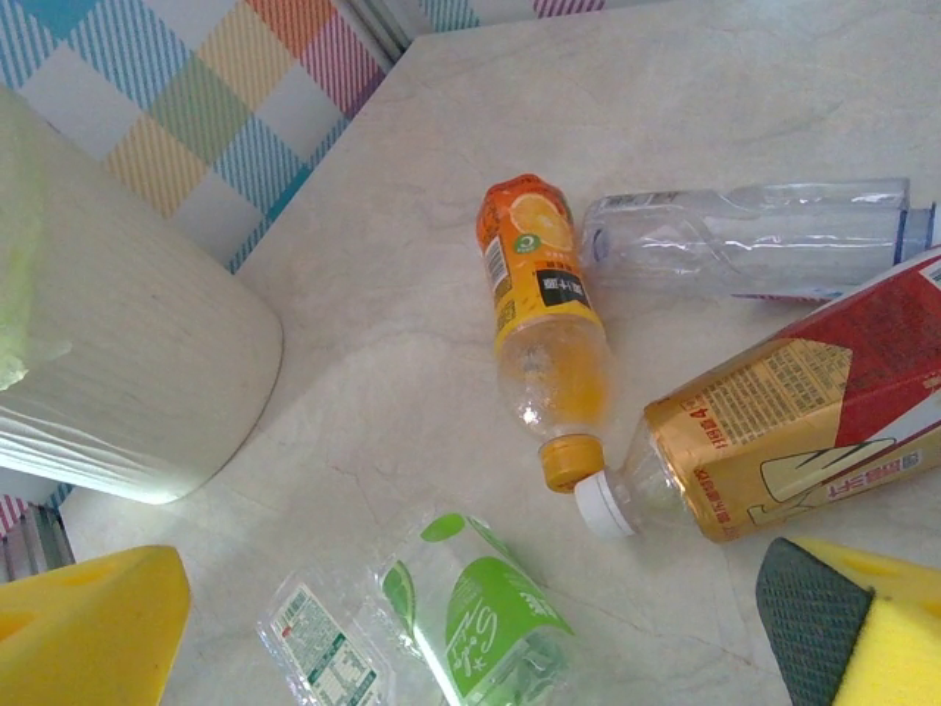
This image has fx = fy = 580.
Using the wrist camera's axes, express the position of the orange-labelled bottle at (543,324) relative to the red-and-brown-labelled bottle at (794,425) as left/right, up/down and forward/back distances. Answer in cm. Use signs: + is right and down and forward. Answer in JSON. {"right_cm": -7.9, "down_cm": -4.2, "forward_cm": 9.4}
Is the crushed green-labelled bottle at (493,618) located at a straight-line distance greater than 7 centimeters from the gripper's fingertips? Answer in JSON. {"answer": true}
